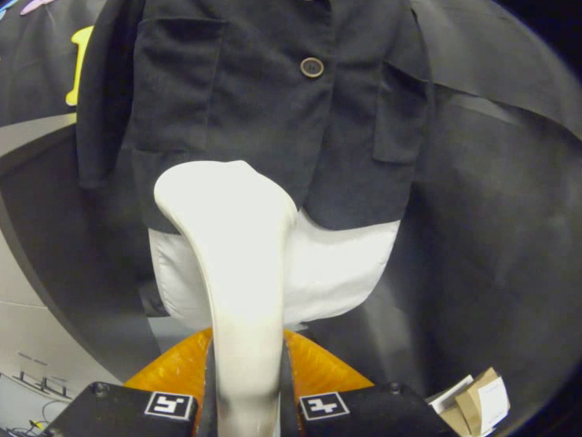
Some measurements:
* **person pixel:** not in frame
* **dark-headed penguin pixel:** no dark-headed penguin in view
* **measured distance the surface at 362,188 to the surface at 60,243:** 35.0 centimetres
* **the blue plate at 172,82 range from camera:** not visible
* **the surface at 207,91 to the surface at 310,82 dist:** 9.1 centimetres
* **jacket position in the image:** 262,75
